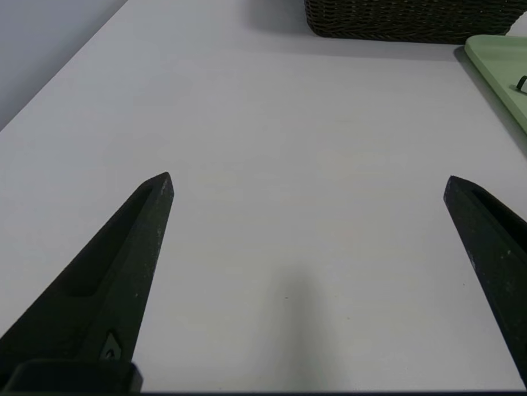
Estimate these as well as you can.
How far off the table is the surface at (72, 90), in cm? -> 0.0 centimetres
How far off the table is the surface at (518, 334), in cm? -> 9.3 centimetres
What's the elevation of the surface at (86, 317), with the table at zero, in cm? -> 10.9 centimetres
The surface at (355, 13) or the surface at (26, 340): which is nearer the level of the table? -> the surface at (355, 13)
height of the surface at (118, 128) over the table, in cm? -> 0.0 centimetres
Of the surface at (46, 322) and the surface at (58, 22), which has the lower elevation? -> the surface at (58, 22)
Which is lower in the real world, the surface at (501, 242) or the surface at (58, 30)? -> the surface at (58, 30)
